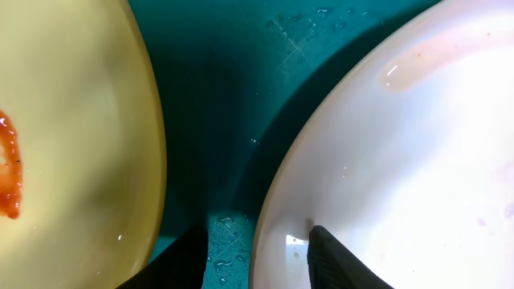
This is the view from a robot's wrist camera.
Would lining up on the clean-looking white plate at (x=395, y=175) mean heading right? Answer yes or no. Yes.
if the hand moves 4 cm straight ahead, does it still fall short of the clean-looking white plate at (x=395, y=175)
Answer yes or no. No.
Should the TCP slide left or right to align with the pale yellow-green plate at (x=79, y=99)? left
